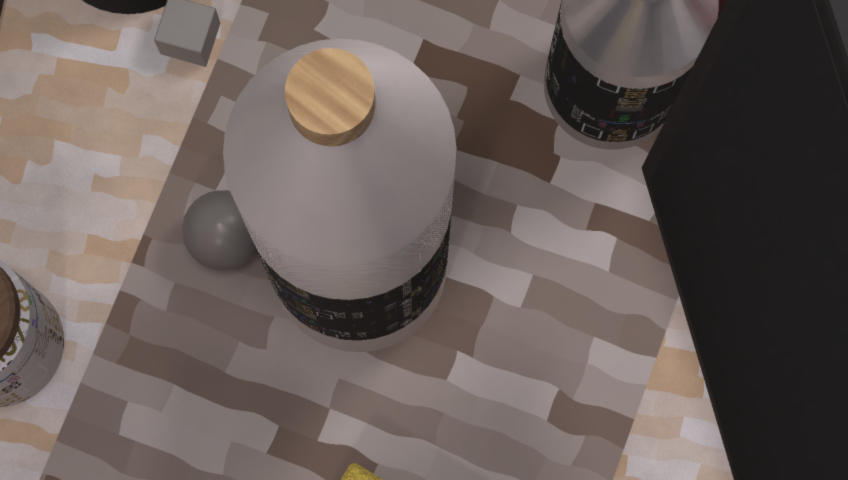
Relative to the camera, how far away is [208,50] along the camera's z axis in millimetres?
916

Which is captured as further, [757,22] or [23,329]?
[23,329]

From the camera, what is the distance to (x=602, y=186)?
2.982 ft

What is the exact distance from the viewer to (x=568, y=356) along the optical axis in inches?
35.09

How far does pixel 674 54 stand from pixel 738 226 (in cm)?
17.3

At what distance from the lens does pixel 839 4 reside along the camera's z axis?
467 millimetres

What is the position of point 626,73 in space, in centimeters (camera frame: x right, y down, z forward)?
(8.9, -7.3, 78.7)

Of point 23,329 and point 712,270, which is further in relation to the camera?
point 23,329

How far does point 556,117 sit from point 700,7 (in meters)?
0.148

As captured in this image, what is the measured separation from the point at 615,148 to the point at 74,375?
0.296 metres

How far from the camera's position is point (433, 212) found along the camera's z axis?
666 mm

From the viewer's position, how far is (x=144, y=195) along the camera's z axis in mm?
909

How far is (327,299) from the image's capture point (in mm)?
743

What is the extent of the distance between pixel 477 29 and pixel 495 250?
0.117m

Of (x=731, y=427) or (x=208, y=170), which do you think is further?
(x=208, y=170)

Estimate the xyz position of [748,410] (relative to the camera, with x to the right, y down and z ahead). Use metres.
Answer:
(0.125, 0.066, 0.688)

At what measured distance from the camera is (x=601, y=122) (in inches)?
34.14
